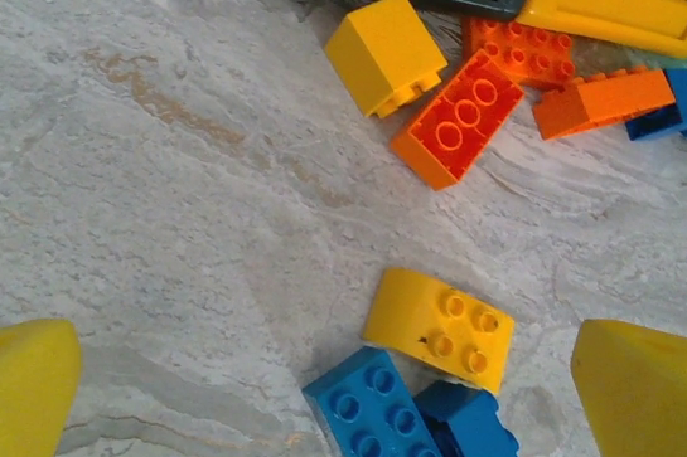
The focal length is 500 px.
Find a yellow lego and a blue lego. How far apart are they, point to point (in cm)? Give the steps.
Yellow lego: at (439, 327), depth ≈ 19.4 cm
Blue lego: at (373, 413), depth ≈ 17.7 cm
Offset in the image plane ≈ 3.8 cm
Depth offset = 19.4 − 17.7 = 1.7 cm
Total distance = √(offset in the image plane² + depth offset²) = √(3.8² + 1.7²) = 4.2 cm
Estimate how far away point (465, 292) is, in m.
0.22
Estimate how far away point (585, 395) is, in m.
0.09
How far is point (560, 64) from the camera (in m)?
0.26
